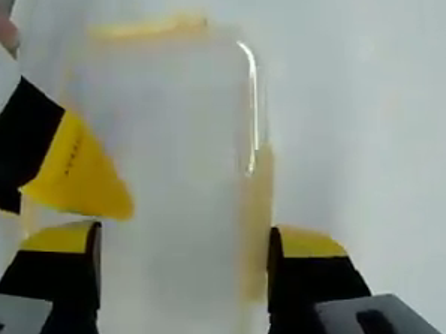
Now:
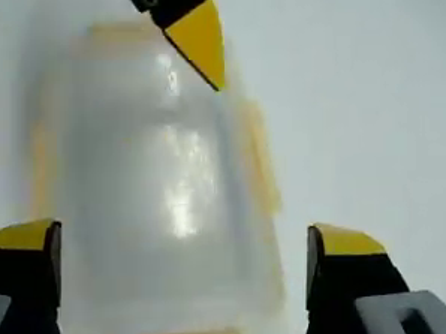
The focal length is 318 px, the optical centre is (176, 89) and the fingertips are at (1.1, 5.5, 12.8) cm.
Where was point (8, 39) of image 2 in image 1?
[46, 19]
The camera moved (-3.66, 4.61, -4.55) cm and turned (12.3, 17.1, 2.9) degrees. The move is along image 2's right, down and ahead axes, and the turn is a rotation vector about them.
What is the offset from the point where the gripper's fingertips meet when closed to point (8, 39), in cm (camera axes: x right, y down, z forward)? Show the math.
Same point in image 1: (46, 19)
Lens distortion: too large to triangulate
Depth ≈ 27.9 cm
Right of the camera ≈ -16.5 cm
Down from the camera ≈ -4.9 cm
Offset = (right, down, depth) − fingertips = (-16.5, -4.9, 27.9) − (1.1, 5.5, 12.8) = (-17.6, -10.4, 15.1) cm
Would the fingertips close on that exact spot? no
